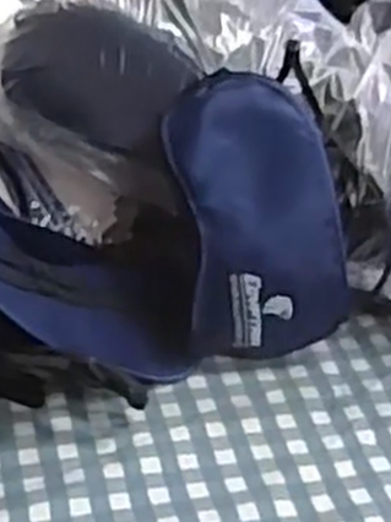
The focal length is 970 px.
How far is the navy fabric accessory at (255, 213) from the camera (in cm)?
53.3
